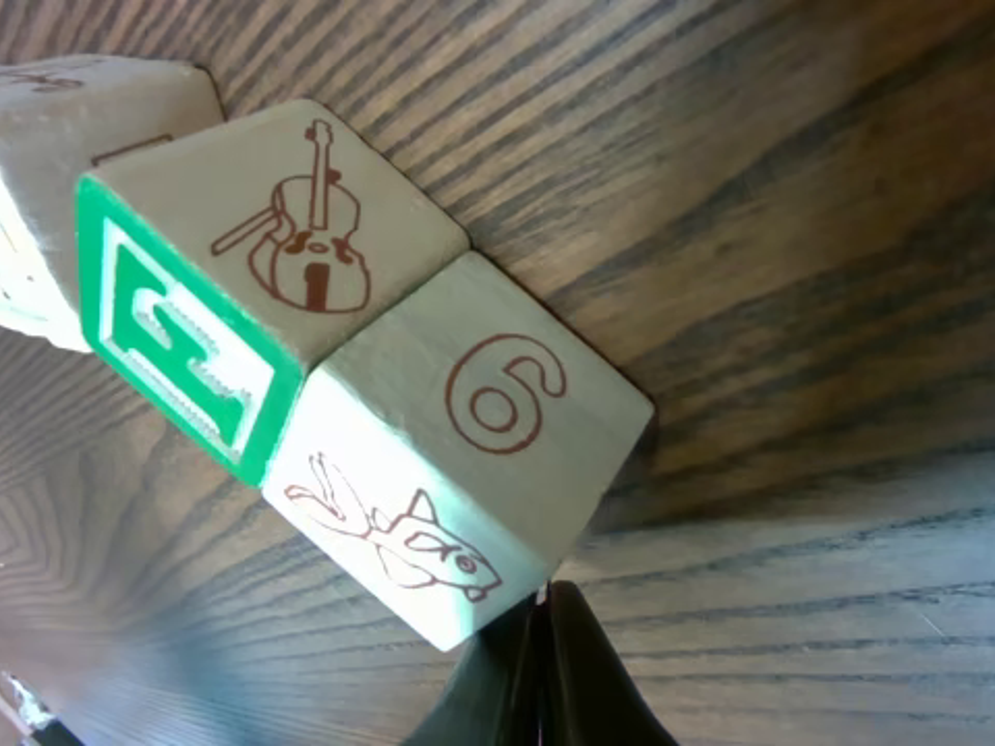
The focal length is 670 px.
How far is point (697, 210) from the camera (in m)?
0.071
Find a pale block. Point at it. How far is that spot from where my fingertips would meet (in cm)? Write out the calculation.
Where the fingertips would meet: at (536, 617), depth ≈ 9.5 cm
Pale block: at (467, 421), depth ≈ 7.3 cm
Forward = object depth − fingertip depth = 7.3 − 9.5 = -2.2 cm
Right of the fingertips ≈ -0.7 cm
Down from the fingertips ≈ -2.9 cm
Distance = √(forward² + right² + down²) = √((-2.2)² + (-0.7)² + (-2.9)²) = 3.7 cm
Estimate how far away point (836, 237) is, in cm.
6.6
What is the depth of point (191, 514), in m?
0.186
